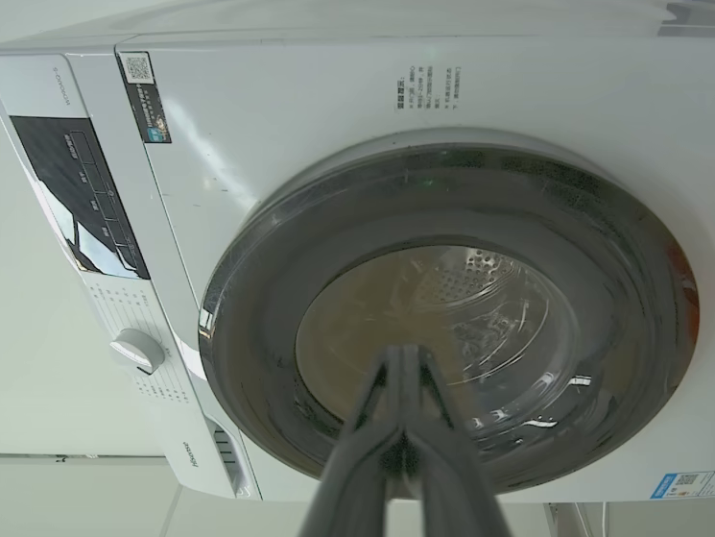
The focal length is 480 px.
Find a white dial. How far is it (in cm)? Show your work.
Position in the image: (137, 353)
Endpoints: (116, 338), (158, 366)
Apparent size = √((158 - 116)² + (366 - 338)²) = 50 px
True size ≈ 5.4 cm
Depth = focal length · true size / apparent size = 480 · 5.4 / 50 = 51.8 cm
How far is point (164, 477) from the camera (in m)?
1.546
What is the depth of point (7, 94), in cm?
36.8
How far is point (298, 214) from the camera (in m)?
0.357
